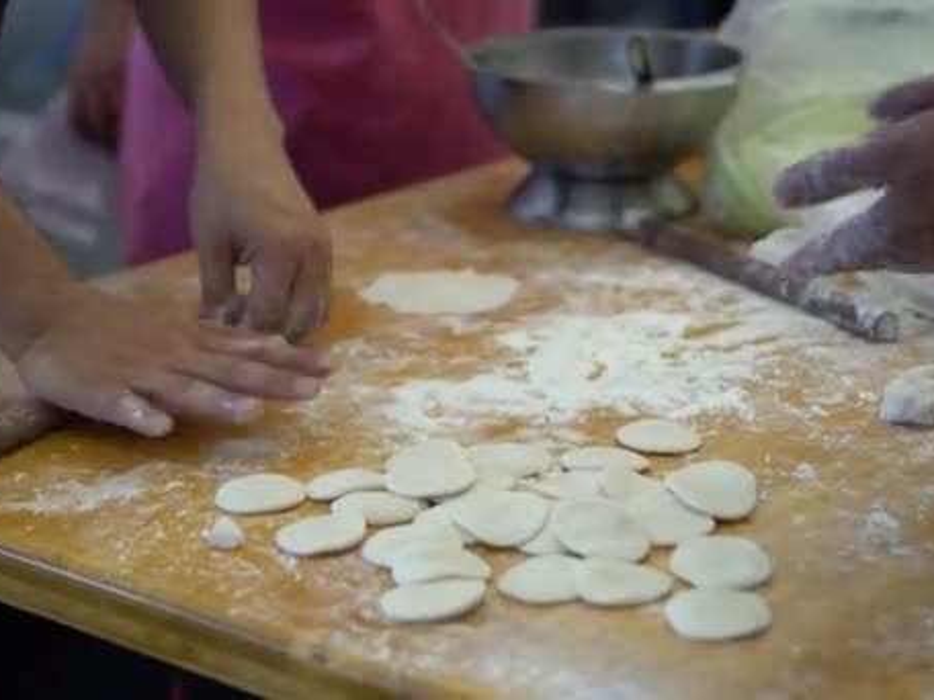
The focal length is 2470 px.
**Question:** Answer this for the image: the dough scrap at (441, 291) closer to the camera than the spot at pixel (918, 445)? (yes/no)
**Answer:** No

**Question:** Answer this for the image: the wooden rolling pin at (767, 279) closer to the camera than the spot at pixel (166, 172)? (yes/no)
**Answer:** Yes

**Question:** Answer this for the image: the spot at pixel (752, 508) closer to the camera than the stainless steel bowl? (yes/no)
**Answer:** Yes

**Question:** What depth does the camera see the spot at pixel (183, 490) at? Report lengths in cm. Answer in a sentence.
**Answer:** Along the camera's viewing axis, the spot at pixel (183, 490) is 159 centimeters out.

**Question:** what is distance between the stainless steel bowl at (603, 97) and the dough scrap at (441, 291)
Report lengths in cm. Answer in a sentence.
**Answer:** The actual distance between the stainless steel bowl at (603, 97) and the dough scrap at (441, 291) is close to 26 centimeters.

